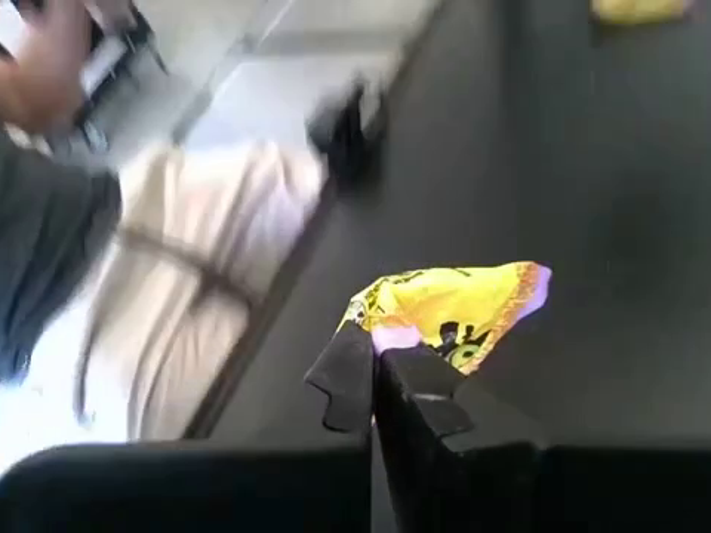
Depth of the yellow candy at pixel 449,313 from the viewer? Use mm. Estimated at 119 mm.
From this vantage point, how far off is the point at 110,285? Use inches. About 22.7 in.
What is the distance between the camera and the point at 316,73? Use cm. It's roughly 202.3 cm from the lens.
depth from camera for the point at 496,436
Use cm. Depth: 5.9 cm.
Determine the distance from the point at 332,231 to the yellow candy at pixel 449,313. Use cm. My estimate is 28.9 cm.
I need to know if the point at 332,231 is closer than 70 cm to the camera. Yep.
